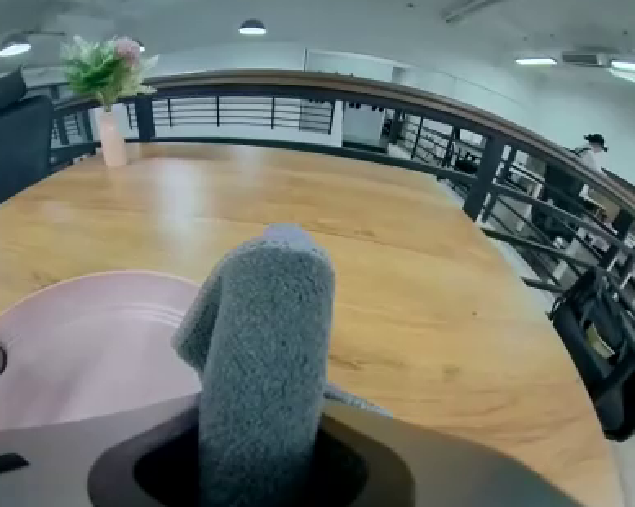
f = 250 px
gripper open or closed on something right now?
closed, gripping the cloth

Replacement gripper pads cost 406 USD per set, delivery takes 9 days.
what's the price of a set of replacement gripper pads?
406 USD

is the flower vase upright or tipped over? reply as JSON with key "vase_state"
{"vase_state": "upright"}

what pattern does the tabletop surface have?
light wood grain

Is the grey fleecy cloth @ [266, 333] set back farther from the camera than the spot at [182, 168]? (Y/N)
N

